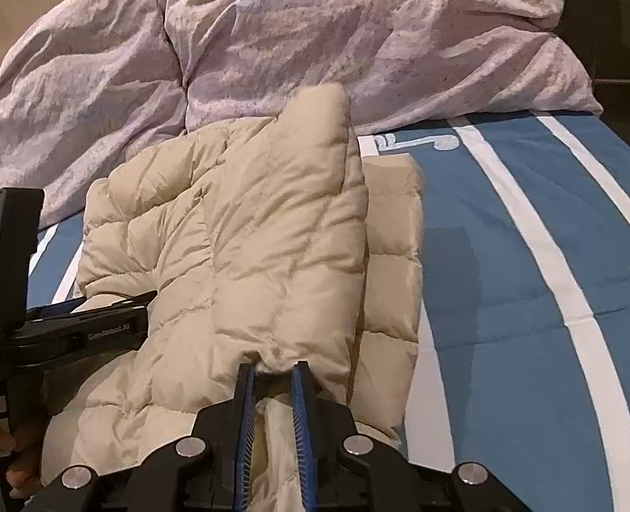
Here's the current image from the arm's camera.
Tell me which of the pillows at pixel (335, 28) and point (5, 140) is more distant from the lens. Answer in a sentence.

Point (5, 140), it's more distant.

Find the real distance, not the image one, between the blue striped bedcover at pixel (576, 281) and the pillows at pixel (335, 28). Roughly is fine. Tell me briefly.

roughly 36 centimetres

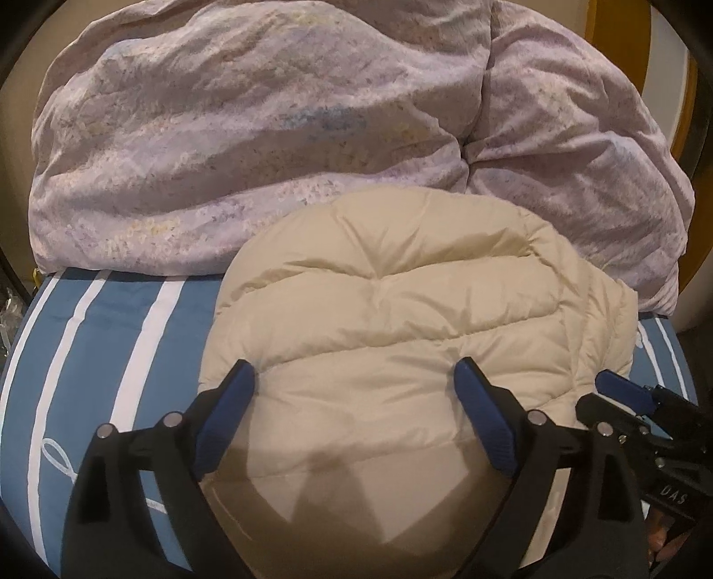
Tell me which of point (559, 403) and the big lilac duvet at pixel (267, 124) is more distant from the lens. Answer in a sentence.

The big lilac duvet at pixel (267, 124), it's more distant.

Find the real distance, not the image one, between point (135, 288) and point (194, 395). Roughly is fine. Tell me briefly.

roughly 16 centimetres

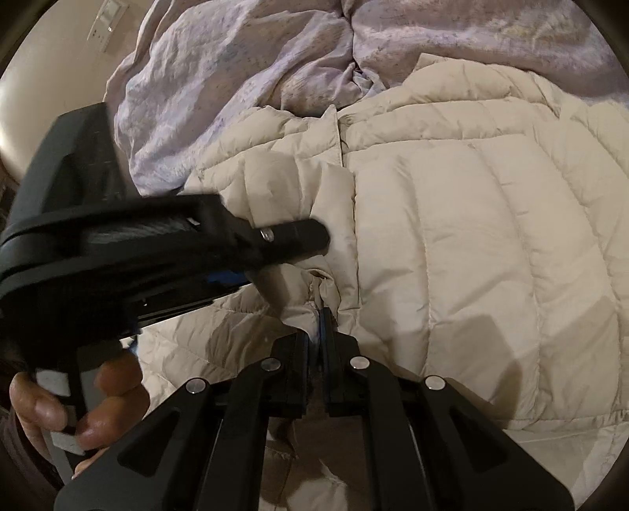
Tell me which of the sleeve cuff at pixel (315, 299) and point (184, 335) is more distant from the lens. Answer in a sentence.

Point (184, 335), it's more distant.

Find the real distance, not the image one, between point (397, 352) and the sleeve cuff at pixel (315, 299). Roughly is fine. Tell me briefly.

roughly 5 centimetres

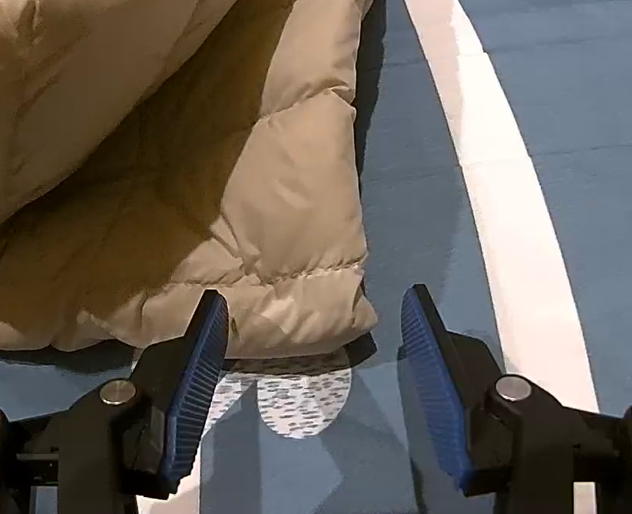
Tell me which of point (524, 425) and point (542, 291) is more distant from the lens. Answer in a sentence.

Point (542, 291), it's more distant.

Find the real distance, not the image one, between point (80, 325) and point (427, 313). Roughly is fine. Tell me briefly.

roughly 12 centimetres

